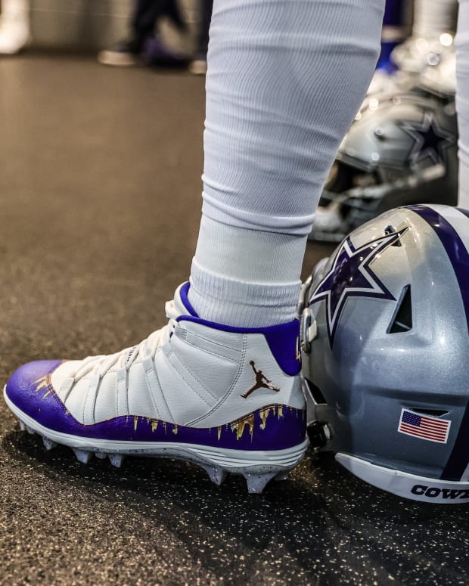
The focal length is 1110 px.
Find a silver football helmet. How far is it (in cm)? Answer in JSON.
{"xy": [390, 161], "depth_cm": 199.2}
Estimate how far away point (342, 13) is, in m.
0.954
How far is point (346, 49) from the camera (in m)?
0.962
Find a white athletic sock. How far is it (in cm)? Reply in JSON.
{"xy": [245, 275], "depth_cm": 102.7}
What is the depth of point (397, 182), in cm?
201.8
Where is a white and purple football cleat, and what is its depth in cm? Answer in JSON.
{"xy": [176, 398], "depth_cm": 107.6}
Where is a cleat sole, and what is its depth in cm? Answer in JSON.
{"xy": [181, 451], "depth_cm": 109.7}
